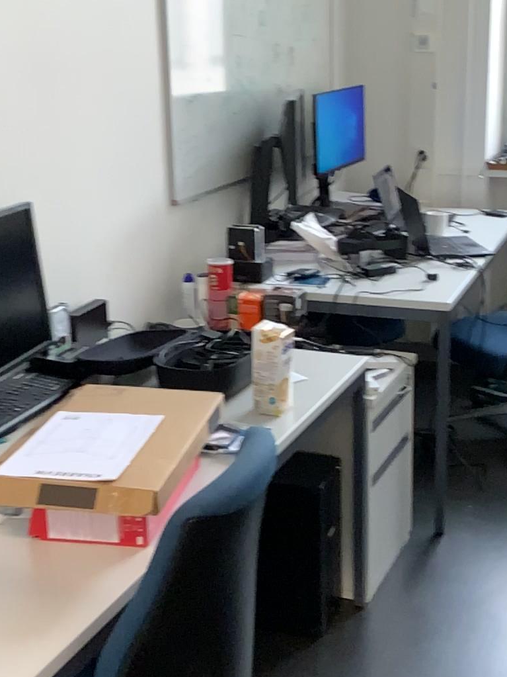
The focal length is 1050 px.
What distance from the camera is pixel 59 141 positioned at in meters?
2.79

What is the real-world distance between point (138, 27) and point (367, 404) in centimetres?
129

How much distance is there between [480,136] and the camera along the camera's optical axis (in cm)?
477

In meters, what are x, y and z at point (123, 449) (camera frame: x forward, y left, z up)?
(1.90, 0.23, -0.20)

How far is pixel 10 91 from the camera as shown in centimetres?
257

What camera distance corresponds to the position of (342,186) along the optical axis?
4.55 metres

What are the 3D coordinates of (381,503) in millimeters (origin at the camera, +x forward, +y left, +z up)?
(3055, -370, -475)

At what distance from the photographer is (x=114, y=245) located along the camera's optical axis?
10.2 ft

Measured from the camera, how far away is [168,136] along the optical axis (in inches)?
130

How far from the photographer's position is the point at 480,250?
393cm

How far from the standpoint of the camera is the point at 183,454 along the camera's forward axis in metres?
1.99

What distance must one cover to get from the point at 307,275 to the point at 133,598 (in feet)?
6.60

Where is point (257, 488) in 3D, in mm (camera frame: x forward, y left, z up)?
(1646, -7, -232)

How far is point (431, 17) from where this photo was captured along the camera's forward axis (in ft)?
15.0
